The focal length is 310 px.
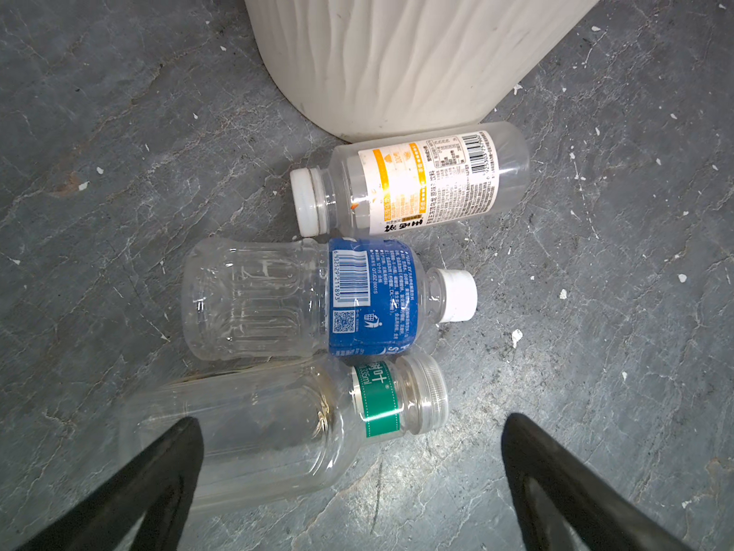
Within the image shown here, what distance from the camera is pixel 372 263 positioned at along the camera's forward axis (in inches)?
6.37

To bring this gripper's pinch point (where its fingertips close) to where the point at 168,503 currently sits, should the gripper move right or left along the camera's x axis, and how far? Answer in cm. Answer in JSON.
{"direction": "left", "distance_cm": 4.8}

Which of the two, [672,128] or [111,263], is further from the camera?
[672,128]

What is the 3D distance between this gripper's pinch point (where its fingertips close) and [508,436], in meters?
0.05

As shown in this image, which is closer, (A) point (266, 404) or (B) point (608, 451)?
(A) point (266, 404)

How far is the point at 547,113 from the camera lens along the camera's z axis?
0.27 metres

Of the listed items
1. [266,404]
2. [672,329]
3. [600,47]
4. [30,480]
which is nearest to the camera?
[266,404]

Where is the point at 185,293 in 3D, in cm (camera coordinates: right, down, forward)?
(-8.7, 0.8, 14.4)

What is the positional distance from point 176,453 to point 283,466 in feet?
0.25

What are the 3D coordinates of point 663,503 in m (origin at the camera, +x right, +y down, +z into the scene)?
(0.212, 0.153, 0.240)

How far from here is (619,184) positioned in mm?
272

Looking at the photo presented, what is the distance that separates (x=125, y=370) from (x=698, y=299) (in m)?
0.44

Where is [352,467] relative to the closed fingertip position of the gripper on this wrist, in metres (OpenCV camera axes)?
(-0.005, 0.070, 0.110)

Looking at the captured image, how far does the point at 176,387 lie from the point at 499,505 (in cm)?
21.6

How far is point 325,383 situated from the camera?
0.16m

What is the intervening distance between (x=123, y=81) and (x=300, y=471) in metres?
0.27

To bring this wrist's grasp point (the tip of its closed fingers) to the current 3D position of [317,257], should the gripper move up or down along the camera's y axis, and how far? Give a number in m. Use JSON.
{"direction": "up", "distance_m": 0.056}

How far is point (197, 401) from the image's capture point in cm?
14.4

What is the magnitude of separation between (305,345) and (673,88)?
404 millimetres

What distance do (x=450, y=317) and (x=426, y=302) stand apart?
2.2cm

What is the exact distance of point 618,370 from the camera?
0.25m

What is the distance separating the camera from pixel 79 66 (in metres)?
0.21

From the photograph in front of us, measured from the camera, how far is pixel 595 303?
0.827ft

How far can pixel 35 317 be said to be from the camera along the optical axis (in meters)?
0.18

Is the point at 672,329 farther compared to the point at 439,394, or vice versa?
the point at 672,329

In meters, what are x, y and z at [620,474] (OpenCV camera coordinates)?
(0.182, 0.133, 0.237)

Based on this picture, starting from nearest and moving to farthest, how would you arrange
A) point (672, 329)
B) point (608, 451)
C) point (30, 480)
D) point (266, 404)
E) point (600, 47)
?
point (266, 404), point (30, 480), point (608, 451), point (672, 329), point (600, 47)
